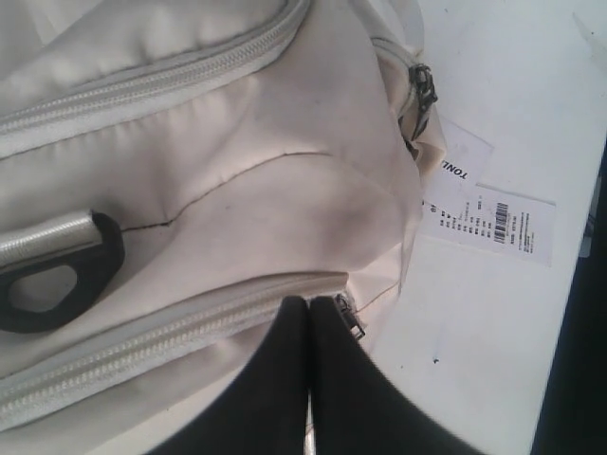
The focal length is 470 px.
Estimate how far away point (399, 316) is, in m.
0.323
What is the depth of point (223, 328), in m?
0.127
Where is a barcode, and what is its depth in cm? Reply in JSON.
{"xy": [503, 209], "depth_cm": 34.9}
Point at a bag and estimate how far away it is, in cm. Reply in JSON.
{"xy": [234, 149], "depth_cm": 14.3}
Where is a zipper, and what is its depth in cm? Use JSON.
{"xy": [112, 357], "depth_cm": 12.4}
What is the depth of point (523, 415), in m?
0.313
